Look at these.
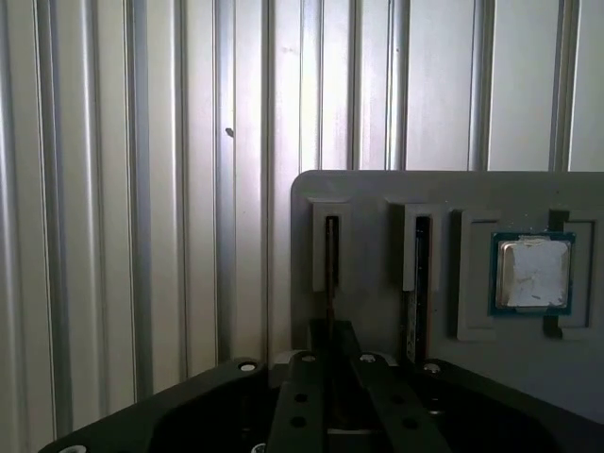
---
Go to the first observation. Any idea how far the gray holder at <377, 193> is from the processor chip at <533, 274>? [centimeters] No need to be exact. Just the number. 7
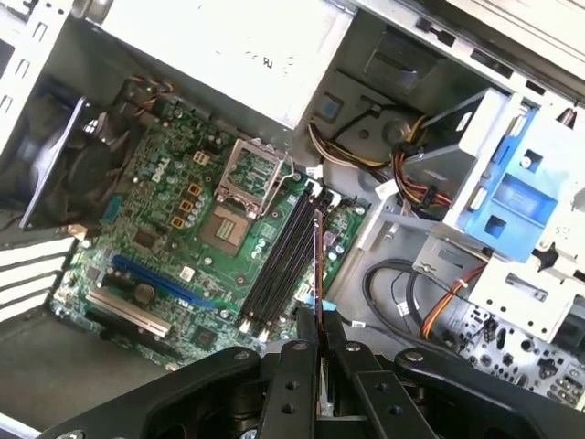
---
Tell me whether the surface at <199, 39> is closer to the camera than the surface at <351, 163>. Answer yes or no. yes
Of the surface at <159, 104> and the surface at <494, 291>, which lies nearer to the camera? surface at <494, 291>
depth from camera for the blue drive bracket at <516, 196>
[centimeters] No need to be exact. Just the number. 21
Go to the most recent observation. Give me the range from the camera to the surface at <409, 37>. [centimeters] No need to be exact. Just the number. 21
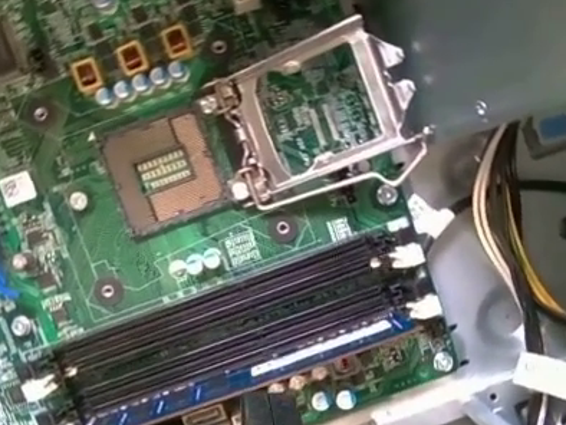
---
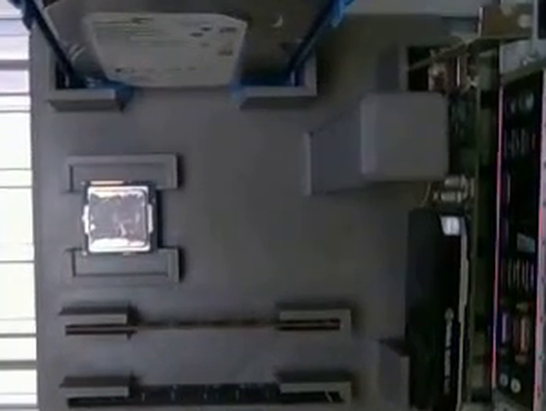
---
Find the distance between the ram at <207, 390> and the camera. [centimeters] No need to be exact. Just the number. 36
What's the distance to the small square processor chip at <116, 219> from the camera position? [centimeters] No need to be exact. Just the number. 35
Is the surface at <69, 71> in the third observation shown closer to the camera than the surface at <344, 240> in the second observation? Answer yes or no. yes
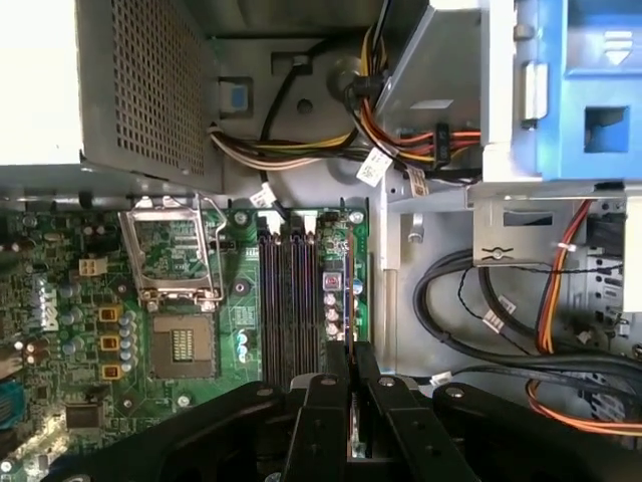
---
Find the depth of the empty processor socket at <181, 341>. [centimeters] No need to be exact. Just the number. 25
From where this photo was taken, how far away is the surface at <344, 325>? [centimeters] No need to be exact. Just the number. 24
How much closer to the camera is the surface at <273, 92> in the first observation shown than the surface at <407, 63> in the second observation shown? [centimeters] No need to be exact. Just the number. 5
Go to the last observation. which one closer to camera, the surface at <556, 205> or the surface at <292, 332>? surface at <556, 205>
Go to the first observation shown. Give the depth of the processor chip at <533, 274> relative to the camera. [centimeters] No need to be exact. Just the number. 16
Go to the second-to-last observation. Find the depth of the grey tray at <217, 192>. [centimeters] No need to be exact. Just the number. 37
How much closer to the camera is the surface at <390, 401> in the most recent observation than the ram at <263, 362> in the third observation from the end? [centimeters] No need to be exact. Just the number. 11
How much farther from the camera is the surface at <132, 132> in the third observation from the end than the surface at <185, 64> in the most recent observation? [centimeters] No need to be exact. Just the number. 3
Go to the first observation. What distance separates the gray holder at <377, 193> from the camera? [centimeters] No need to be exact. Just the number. 17
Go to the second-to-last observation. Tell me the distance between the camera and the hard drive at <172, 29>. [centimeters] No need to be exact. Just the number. 26
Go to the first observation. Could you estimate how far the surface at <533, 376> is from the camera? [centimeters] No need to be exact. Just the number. 17
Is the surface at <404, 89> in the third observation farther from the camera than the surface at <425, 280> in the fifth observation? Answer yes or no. no
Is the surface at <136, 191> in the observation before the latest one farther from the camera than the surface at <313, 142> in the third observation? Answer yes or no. yes
